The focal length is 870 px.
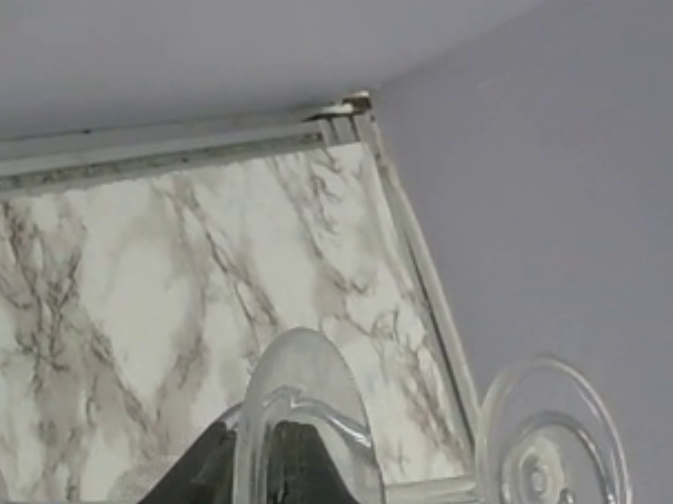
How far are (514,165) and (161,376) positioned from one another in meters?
0.355

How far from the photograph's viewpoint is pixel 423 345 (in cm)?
76.5

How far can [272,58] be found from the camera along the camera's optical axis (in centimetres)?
58.8

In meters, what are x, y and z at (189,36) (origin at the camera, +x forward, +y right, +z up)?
(0.489, -0.081, 0.118)

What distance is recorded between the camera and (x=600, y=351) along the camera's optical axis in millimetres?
723

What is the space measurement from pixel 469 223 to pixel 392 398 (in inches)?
6.83

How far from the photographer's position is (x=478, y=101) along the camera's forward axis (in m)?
0.751

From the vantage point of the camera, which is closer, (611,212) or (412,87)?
(611,212)

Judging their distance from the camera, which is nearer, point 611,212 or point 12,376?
point 12,376

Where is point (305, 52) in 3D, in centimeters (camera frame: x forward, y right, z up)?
(60.5, -2.2, 13.4)

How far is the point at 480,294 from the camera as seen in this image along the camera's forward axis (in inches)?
30.90

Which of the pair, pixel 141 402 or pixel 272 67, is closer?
pixel 141 402

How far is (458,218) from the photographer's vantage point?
0.784 meters

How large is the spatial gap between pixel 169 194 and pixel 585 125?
1.076ft

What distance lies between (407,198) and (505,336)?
0.501 feet

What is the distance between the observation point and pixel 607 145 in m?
0.689

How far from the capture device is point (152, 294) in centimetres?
56.8
